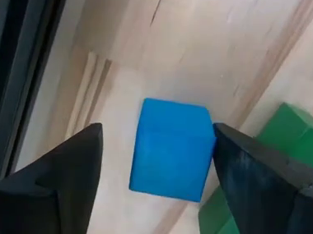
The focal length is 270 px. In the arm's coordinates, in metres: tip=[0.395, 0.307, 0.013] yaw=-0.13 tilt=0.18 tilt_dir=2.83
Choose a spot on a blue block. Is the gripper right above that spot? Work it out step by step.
Blue block: pixel (171, 149)
Going straight down, the gripper lands at: (160, 136)
Offset right in the picture ≈ 0.005 m
Offset up in the picture ≈ 0.003 m
Picture right, in the arm's axes = (cos(yaw), sin(yaw)) = (cos(-0.13), sin(-0.13)) = (0.992, -0.130)
Picture up, in the arm's axes = (-sin(yaw), cos(yaw)) = (0.130, 0.992)
Move = offset right × picture right + offset up × picture up = 0.005 × (0.992, -0.130) + 0.003 × (0.130, 0.992) = (0.005, 0.002) m
Target = tip + move = (0.395, 0.307) + (0.005, 0.002) = (0.400, 0.309) m
Length of the move = √(0.005² + 0.002²) = 0.005 m
Lined up (within 0.02 m)? 0.005 < 0.02, so yes
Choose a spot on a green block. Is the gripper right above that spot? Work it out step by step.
Green block: pixel (295, 133)
Going straight down, the gripper lands at: (160, 136)
Offset right in the picture ≈ 0.052 m
Offset up in the picture ≈ 0.004 m
Picture right, in the arm's axes = (cos(yaw), sin(yaw)) = (cos(-0.13), sin(-0.13)) = (0.992, -0.130)
Picture up, in the arm's axes = (-sin(yaw), cos(yaw)) = (0.130, 0.992)
Move = offset right × picture right + offset up × picture up = 0.052 × (0.992, -0.130) + 0.004 × (0.130, 0.992) = (0.052, -0.003) m
Target = tip + move = (0.395, 0.307) + (0.052, -0.003) = (0.447, 0.304) m
Length of the move = √(0.052² + (-0.003)²) = 0.052 m
Lined up (within 0.02 m)? 0.052 ≥ 0.02, so no
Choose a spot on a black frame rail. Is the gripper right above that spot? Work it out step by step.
Black frame rail: pixel (28, 47)
Going straight down, the gripper lands at: (160, 136)
Offset right in the picture ≈ -0.059 m
Offset up in the picture ≈ 0.035 m
Picture right, in the arm's axes = (cos(yaw), sin(yaw)) = (cos(-0.13), sin(-0.13)) = (0.992, -0.130)
Picture up, in the arm's axes = (-sin(yaw), cos(yaw)) = (0.130, 0.992)
Move = offset right × picture right + offset up × picture up = -0.059 × (0.992, -0.130) + 0.035 × (0.130, 0.992) = (-0.054, 0.042) m
Target = tip + move = (0.395, 0.307) + (-0.054, 0.042) = (0.341, 0.349) m
Length of the move = √((-0.054)² + 0.042²) = 0.068 m
Lined up (within 0.02 m)? 0.068 ≥ 0.02, so no
